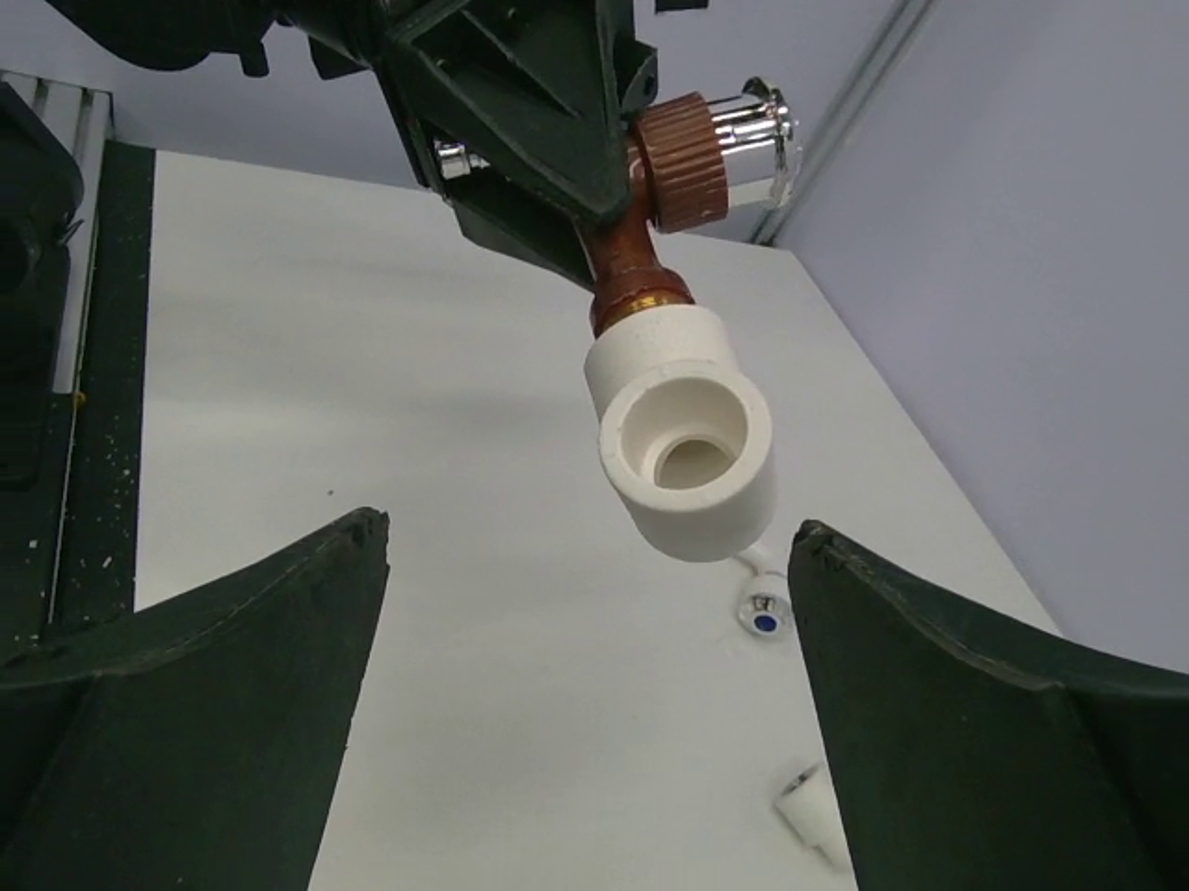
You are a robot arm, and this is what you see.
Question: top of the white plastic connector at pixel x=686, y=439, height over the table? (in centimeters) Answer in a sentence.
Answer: Its top is 30.8 centimetres up.

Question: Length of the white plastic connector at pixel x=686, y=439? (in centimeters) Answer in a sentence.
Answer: It measures roughly 5.7 centimetres.

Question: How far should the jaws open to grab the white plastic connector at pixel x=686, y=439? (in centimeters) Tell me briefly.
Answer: Something like 3.2 centimetres.

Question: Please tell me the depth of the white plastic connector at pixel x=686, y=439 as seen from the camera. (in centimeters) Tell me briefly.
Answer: 15.4 centimetres, roughly.

